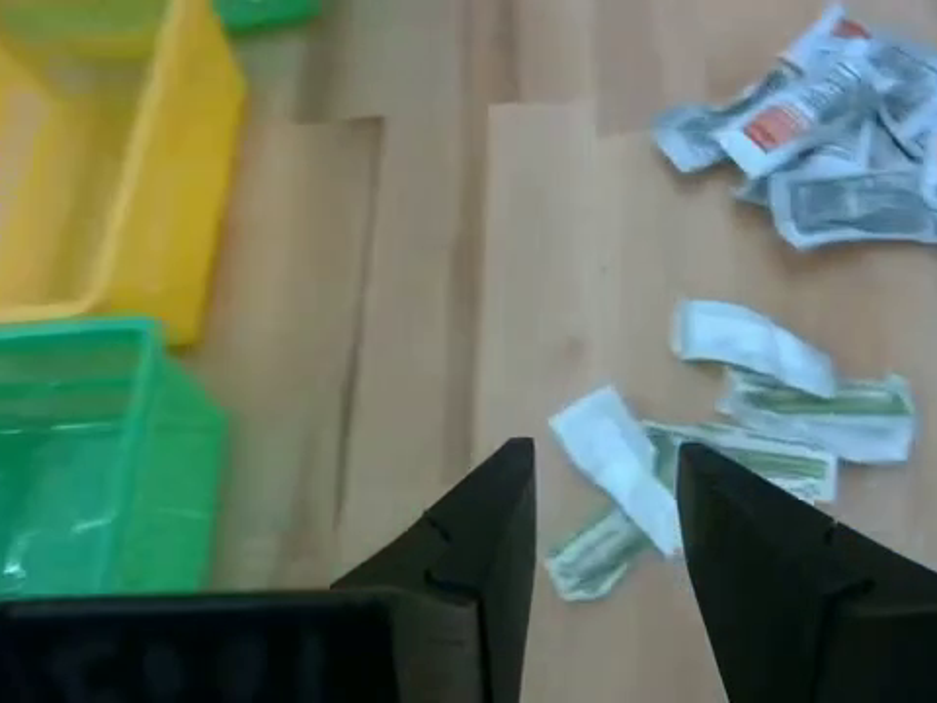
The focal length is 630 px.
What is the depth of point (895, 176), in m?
0.213
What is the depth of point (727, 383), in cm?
20.1
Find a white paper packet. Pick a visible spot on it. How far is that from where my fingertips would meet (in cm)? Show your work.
Where the fingertips would meet: at (612, 468), depth ~ 11.0 cm
White paper packet: at (602, 438), depth ~ 20.1 cm
Ahead = object depth - fingertip depth = 20.1 - 11.0 = 9.1 cm
Right of the fingertips ~ 0.5 cm
Down from the fingertips ~ 0.6 cm
Total distance = sqrt(ahead**2 + right**2 + down**2) = sqrt(9.1**2 + 0.5**2 + 0.6**2) = 9.1 cm
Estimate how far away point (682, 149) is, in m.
0.232
